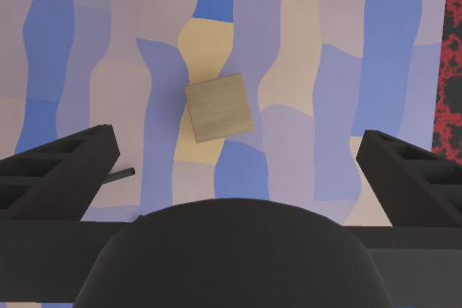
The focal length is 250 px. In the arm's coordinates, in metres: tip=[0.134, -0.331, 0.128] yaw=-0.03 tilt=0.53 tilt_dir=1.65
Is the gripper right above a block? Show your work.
Block: at (219, 108)
Spot straight below the gripper: (247, 132)
Gap right in the image ≈ -0.020 m
Gap up in the image ≈ 0.017 m
Image right, in the arm's axes = (cos(yaw), sin(yaw)) = (cos(-0.03), sin(-0.03)) = (1.000, -0.030)
Image up, in the arm's axes = (-sin(yaw), cos(yaw)) = (0.030, 1.000)
Move = gap right × image right + gap up × image up = -0.020 × (1.000, -0.030) + 0.017 × (0.030, 1.000) = (-0.019, 0.018) m
Target = tip + move = (0.134, -0.331) + (-0.019, 0.018) = (0.115, -0.313) m
Length of the move = √((-0.019)² + 0.018²) = 0.026 m
Lined up (within 0.02 m)? 0.026 ≥ 0.02, so no
